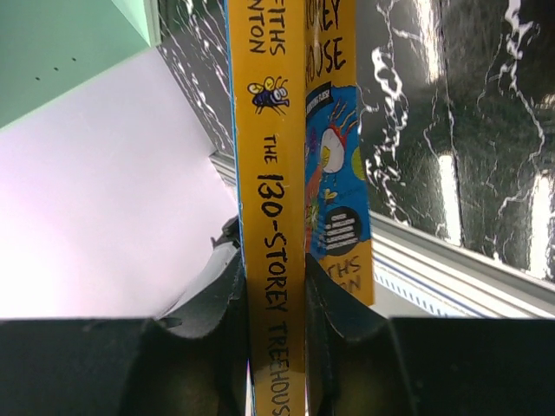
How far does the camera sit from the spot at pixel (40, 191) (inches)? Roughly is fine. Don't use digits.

Twenty-seven inches.

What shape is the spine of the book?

It is a long, narrow rectangle.

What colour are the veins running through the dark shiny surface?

White.

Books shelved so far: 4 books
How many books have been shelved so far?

4 books.

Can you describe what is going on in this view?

A gripper with two dark jaws is at the bottom of the view, with a book standing between them and its spine facing the camera. Behind it is a dark, shiny surface with white marble-like veins. There is also a pale area to the left and a light green shape in the upper left corner.

